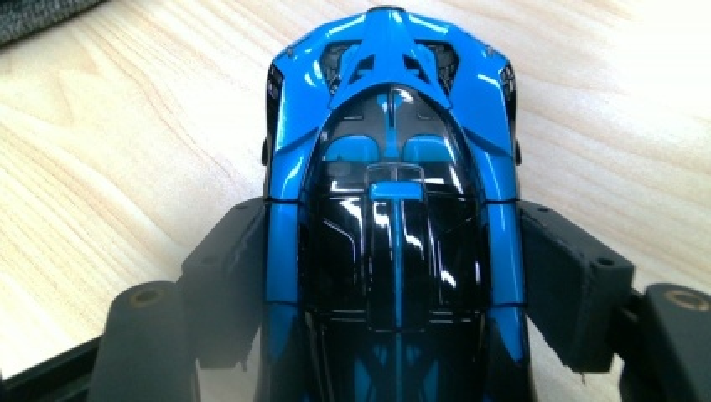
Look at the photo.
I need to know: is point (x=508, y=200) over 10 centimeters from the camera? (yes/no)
No.
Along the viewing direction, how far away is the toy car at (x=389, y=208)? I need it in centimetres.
7.4
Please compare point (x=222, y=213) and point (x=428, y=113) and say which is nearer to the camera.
point (x=428, y=113)
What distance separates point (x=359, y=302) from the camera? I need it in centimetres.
7.2
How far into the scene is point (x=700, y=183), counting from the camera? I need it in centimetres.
11.9
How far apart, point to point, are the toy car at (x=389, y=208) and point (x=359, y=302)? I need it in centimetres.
2.0
